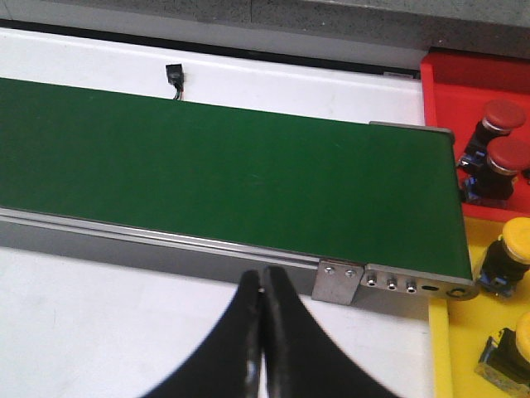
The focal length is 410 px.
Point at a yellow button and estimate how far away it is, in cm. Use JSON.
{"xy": [516, 231], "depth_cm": 30.9}
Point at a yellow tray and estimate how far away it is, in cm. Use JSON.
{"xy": [462, 325], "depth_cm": 33.7}
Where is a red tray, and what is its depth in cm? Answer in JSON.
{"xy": [460, 82], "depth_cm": 51.8}
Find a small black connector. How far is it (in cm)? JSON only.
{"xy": [174, 70], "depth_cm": 52.2}
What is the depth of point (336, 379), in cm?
6.5
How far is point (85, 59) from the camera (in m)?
0.56
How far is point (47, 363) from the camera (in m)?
0.32
